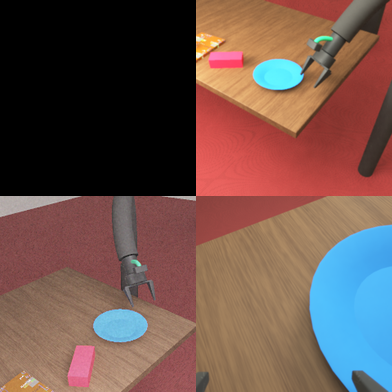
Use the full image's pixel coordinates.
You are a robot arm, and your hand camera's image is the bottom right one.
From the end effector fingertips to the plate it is 5 inches.
